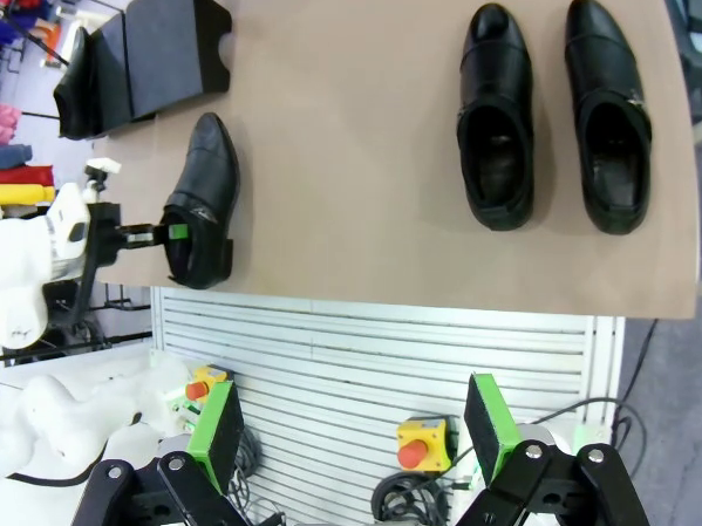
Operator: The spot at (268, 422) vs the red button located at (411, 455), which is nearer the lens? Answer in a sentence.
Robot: Of the red button located at (411, 455) and the spot at (268, 422), the one nearer the lens is the red button located at (411, 455).
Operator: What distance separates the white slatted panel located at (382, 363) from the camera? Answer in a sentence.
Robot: In camera coordinates, the white slatted panel located at (382, 363) has a depth of 710 millimetres.
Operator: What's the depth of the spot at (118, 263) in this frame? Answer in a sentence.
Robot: Along the camera's viewing axis, the spot at (118, 263) is 881 millimetres out.
